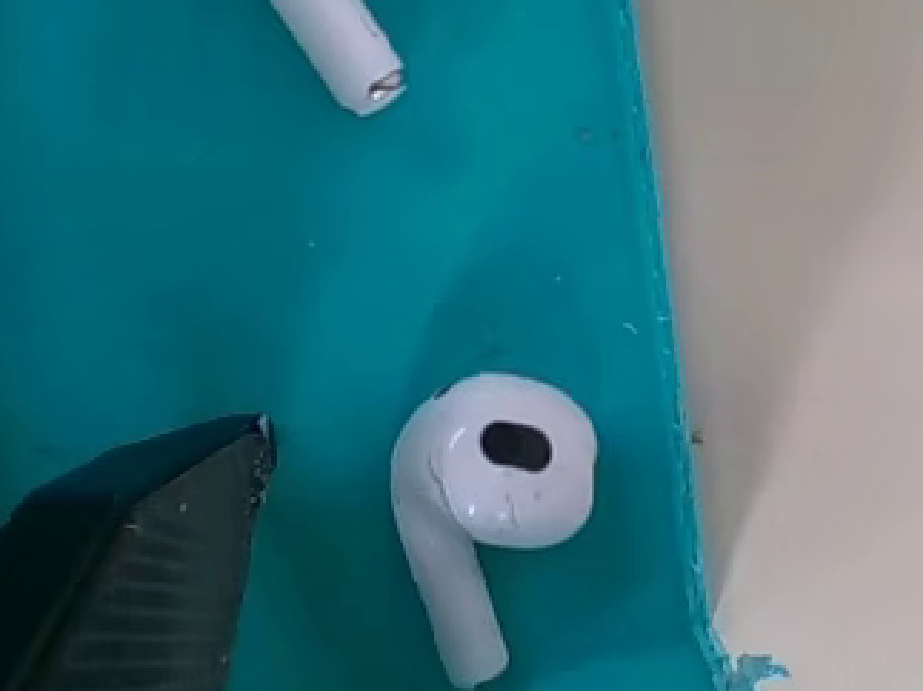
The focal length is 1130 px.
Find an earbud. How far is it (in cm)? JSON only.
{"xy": [498, 452], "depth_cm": 10.6}
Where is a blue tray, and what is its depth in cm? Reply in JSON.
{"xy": [41, 204], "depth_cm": 10.4}
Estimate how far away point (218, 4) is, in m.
0.100
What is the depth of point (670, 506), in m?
0.120
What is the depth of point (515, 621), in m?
0.119
